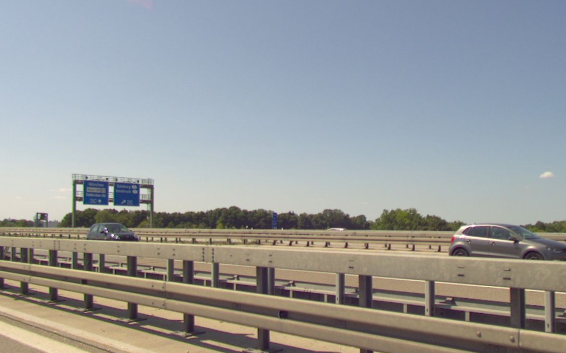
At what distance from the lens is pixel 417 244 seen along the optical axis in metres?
19.5

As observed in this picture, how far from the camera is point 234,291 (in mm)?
8785

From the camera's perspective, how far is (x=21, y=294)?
33.5 ft

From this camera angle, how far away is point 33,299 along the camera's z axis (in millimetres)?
9956

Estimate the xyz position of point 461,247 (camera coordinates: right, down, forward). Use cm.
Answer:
(609, 234, 1833)

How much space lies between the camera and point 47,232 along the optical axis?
6021 cm

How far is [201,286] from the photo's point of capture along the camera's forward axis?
9.45 meters

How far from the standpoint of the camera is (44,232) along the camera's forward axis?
60.9 metres

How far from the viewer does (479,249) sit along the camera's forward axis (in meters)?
18.2

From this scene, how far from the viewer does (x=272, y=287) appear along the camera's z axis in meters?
7.96
